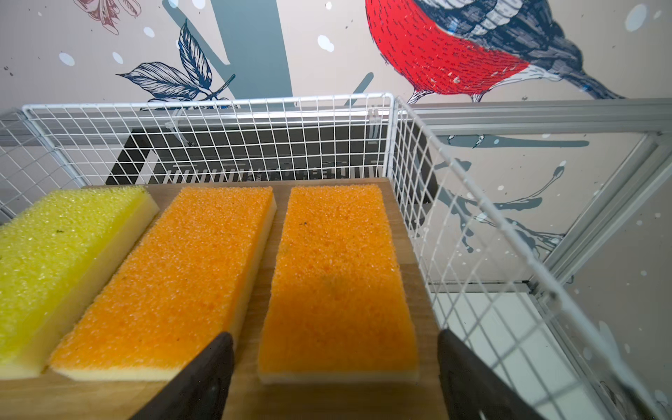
Sweeping your eyes left to right across the picture, which one do you see second, the yellow sponge at (61, 247) or the end orange sponge at (338, 284)?
(A) the yellow sponge
(B) the end orange sponge
Answer:
B
Someone faces the lens and wants the end orange sponge at (338, 284). Starting from the yellow sponge at (61, 247), which way should they reach, their left or right?
(A) right
(B) left
Answer:
B
